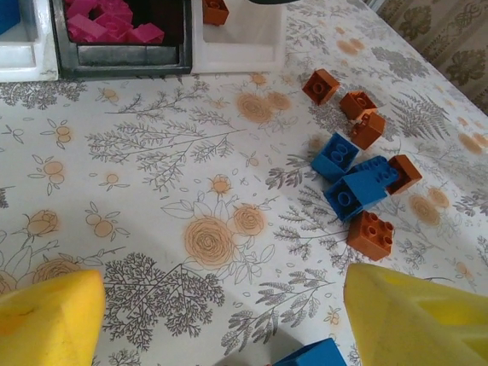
In the camera image, is the small blue plastic brick at x=339, y=153 up or down from the orange-brown brick at x=371, y=234?
up
To land on the orange brick at x=356, y=105, should the orange-brown brick at x=371, y=234 move up or down on screen?
up
Is the small blue plastic brick at x=339, y=153 too wide to fit in a gripper that opens to 1 centimeter? Write 1 for yes and 0 for no.
1
which way must the orange brick at x=356, y=105 travel sideways to end up centred in the photo?
left
